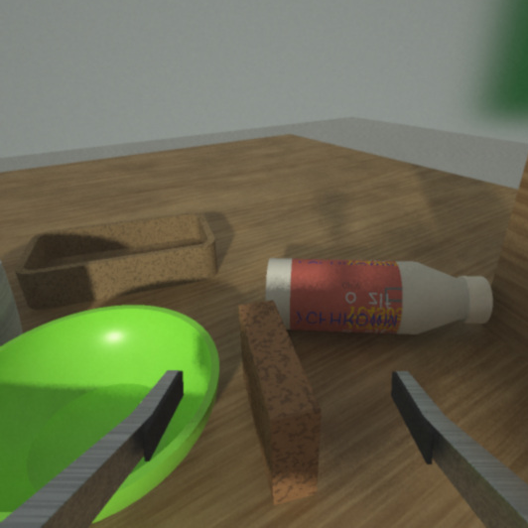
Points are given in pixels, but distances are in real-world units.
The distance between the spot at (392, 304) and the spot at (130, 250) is 24.5 centimetres.
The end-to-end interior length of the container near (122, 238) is 13.5 centimetres.
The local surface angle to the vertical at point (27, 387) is 39 deg.
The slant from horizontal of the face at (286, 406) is 0 deg.
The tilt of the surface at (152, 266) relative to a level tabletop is 90 deg.
